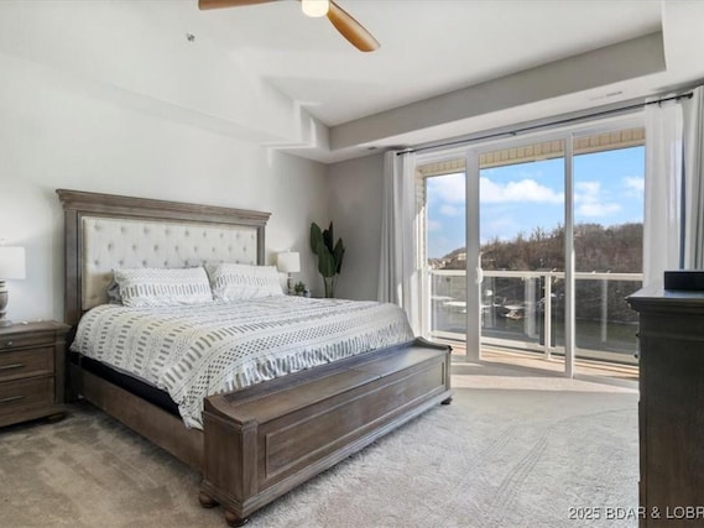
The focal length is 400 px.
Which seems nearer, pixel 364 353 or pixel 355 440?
pixel 355 440

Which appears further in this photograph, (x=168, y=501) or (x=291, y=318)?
(x=291, y=318)

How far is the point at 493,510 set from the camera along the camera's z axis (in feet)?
5.97

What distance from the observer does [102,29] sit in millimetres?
2981

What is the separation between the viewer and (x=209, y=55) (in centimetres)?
363

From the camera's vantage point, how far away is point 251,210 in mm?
4554

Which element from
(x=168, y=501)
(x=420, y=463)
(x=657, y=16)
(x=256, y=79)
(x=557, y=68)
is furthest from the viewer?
(x=256, y=79)

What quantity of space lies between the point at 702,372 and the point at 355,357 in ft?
5.98

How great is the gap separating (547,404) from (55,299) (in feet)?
13.0

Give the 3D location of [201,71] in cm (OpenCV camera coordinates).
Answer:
(-134, -171, 356)

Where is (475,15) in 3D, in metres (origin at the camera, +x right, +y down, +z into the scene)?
(0.90, -1.80, 2.92)

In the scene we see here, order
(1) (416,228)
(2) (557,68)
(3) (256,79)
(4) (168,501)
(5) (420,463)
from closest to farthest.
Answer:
(4) (168,501) < (5) (420,463) < (2) (557,68) < (3) (256,79) < (1) (416,228)

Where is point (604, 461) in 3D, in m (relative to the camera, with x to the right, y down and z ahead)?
(1.40, 1.10, 2.25)

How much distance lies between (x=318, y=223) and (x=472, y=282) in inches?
87.0

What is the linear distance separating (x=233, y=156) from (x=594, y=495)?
4180 mm

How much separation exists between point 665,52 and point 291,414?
3276mm

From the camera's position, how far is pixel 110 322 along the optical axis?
2717 millimetres

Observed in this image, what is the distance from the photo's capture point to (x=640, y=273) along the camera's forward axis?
12.0 ft

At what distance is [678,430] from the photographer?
1184 mm

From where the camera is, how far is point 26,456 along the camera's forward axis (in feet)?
7.45

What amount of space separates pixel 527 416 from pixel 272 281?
2.59 metres

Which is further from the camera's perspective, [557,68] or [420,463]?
[557,68]

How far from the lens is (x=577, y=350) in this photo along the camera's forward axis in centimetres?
397
